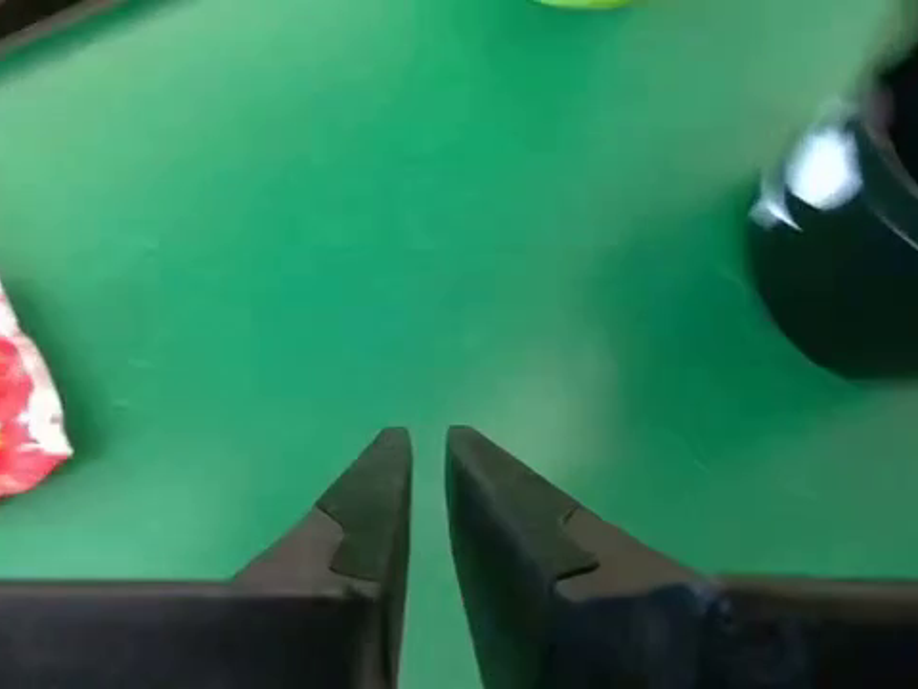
up or down, gripper frame, gripper line to the black bucket at x=890, y=251, how far
Answer in inches.
up 0.8
Exercise: find the lateral displacement from the fingertips to the black bucket at x=890, y=251. Answer in inches.
right 5.8
Looking down the gripper's axis, how far ahead of the tips is the black bucket at x=890, y=251? Answer in inches. Number only.
3.6
